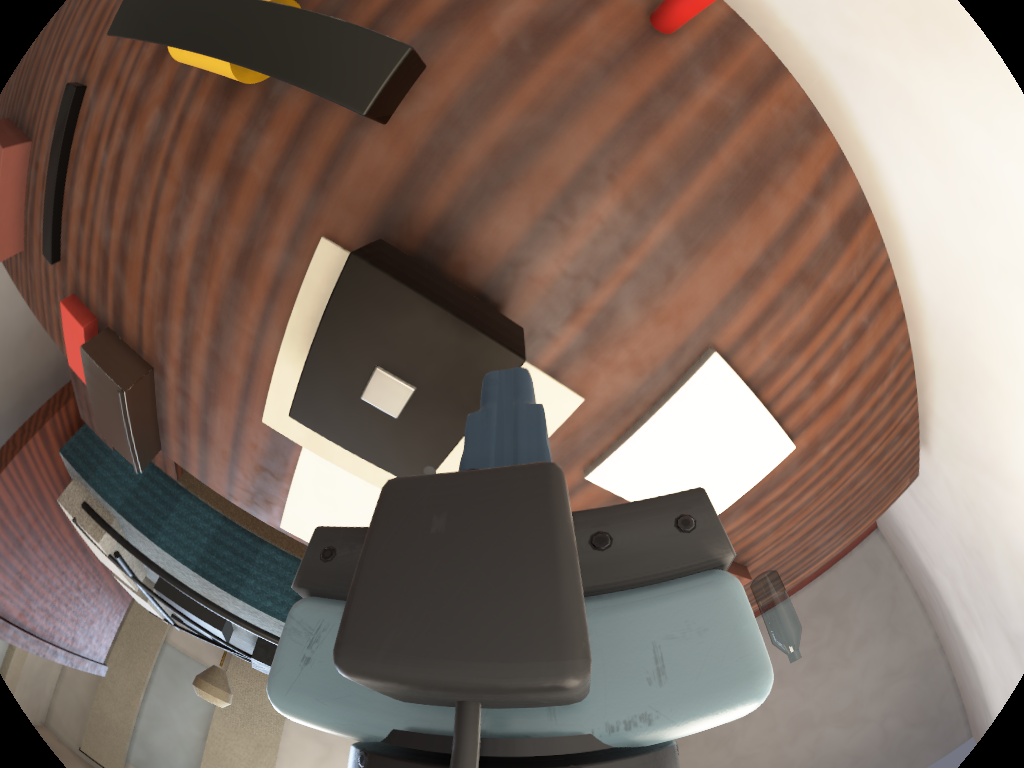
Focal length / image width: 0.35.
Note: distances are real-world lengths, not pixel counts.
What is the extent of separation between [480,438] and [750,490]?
0.46 m

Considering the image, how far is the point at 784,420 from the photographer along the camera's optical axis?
33.1 centimetres

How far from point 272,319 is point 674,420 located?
385 millimetres

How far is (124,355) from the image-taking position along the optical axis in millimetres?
258

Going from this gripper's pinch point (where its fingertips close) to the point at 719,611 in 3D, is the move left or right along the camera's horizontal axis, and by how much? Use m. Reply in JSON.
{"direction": "right", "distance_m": 0.035}

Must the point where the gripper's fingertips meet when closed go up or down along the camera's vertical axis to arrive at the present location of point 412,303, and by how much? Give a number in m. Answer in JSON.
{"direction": "up", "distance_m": 0.050}

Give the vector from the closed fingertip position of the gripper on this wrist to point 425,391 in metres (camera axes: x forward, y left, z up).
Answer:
(0.060, 0.054, 0.001)

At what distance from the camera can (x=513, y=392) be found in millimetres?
133

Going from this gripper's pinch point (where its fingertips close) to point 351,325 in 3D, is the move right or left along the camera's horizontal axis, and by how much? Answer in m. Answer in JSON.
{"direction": "left", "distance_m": 0.095}

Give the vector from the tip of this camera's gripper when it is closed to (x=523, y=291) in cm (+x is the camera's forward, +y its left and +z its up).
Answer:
(10.3, -0.9, 7.5)

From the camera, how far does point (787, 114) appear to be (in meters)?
0.17

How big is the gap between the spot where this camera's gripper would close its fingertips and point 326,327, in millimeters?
125

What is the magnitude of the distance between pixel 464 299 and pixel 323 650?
0.20 meters

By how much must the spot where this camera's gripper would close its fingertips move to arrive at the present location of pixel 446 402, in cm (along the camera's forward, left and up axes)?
(6.4, 4.1, -0.7)

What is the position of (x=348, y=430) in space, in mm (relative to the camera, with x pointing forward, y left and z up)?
(235, 118, -33)

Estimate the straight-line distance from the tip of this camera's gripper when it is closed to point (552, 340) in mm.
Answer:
134

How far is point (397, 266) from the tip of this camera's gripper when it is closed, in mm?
106

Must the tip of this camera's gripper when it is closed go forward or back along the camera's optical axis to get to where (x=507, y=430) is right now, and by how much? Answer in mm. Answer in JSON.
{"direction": "back", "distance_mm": 43}

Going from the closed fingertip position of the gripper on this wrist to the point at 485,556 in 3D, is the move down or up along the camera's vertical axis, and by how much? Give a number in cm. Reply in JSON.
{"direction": "down", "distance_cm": 1.7}

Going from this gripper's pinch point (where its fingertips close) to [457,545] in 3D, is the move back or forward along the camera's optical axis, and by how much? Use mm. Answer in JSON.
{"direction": "back", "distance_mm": 114}
